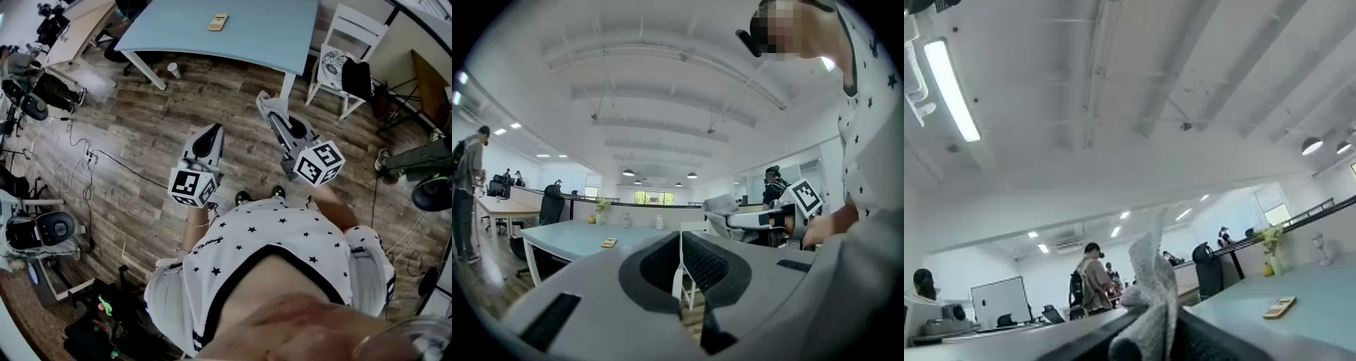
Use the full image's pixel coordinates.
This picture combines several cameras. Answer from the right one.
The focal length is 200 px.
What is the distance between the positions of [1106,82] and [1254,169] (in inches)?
153.53

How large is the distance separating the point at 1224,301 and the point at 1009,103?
3.134 m

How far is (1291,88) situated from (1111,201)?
14.461 feet

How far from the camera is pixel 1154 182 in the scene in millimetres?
3532

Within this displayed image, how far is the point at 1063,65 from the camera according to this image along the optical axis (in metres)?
2.337

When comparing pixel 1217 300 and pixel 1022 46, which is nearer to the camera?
pixel 1217 300

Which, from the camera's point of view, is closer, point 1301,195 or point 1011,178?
point 1011,178

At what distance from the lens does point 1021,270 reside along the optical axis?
5.151 m

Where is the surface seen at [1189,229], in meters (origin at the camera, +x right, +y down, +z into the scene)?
(1.546, 1.275, 5.025)

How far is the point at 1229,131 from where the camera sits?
15.480 ft

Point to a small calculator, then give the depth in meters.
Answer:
(1280, 307), 0.508 meters

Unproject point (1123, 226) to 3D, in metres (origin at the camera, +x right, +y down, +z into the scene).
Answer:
(-0.181, 1.259, 5.467)

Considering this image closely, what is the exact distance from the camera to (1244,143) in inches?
183.51

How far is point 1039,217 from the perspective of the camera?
2860mm

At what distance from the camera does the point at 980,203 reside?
274.5 centimetres

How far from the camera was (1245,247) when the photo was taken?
1.316 meters

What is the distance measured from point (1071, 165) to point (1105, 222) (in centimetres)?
255.1

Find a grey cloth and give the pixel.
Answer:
(1152, 328)

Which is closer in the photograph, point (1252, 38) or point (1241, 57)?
point (1252, 38)
